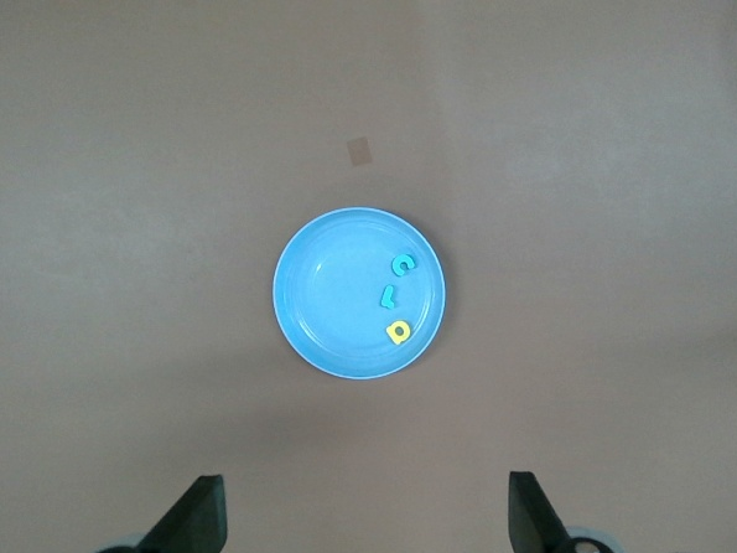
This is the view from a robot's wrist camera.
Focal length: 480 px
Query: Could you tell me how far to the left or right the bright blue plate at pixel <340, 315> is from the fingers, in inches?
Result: Left by 2.4 in.
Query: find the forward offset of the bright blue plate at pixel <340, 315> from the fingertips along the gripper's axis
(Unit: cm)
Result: Around 40.7 cm.
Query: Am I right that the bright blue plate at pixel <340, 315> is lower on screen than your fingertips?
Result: No.
